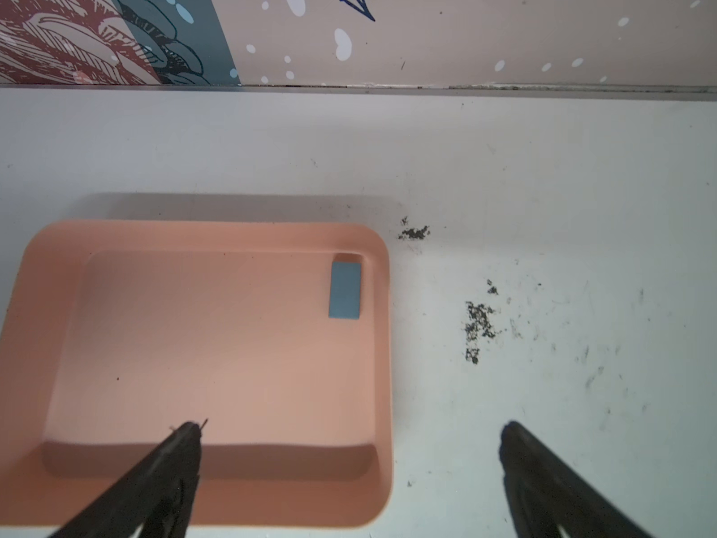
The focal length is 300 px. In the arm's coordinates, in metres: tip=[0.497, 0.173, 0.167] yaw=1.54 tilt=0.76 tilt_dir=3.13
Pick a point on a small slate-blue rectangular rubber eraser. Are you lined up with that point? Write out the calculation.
Small slate-blue rectangular rubber eraser: at (345, 290)
Spot straight below the gripper: (355, 394)
Error right in the picture ~ -0.008 m
Error up in the picture ~ 0.075 m
Picture right, in the arm's axes = (cos(yaw), sin(yaw)) = (cos(1.54), sin(1.54)) = (0.031, 1.000)
Picture up, in the arm's axes = (-sin(yaw), cos(yaw)) = (-1.000, 0.031)
Move = error right * picture right + error up * picture up = -0.008 * (0.031, 1.000) + 0.075 * (-1.000, 0.031) = (-0.075, -0.006) m
Target = tip + move = (0.497, 0.173) + (-0.075, -0.006) = (0.422, 0.167) m
Length of the move = sqrt((-0.075)**2 + (-0.006)**2) = 0.075 m
Lined up (within 0.02 m)? 0.075 >= 0.02, so no
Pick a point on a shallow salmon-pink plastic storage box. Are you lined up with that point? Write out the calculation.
Shallow salmon-pink plastic storage box: at (211, 236)
Spot straight below the gripper: (355, 394)
Error right in the picture ~ -0.117 m
Error up in the picture ~ 0.112 m
Picture right, in the arm's axes = (cos(yaw), sin(yaw)) = (cos(1.54), sin(1.54)) = (0.031, 1.000)
Picture up, in the arm's axes = (-sin(yaw), cos(yaw)) = (-1.000, 0.031)
Move = error right * picture right + error up * picture up = -0.117 * (0.031, 1.000) + 0.112 * (-1.000, 0.031) = (-0.116, -0.114) m
Target = tip + move = (0.497, 0.173) + (-0.116, -0.114) = (0.381, 0.059) m
Length of the move = sqrt((-0.116)**2 + (-0.114)**2) = 0.163 m
Lined up (within 0.02 m)? 0.163 >= 0.02, so no
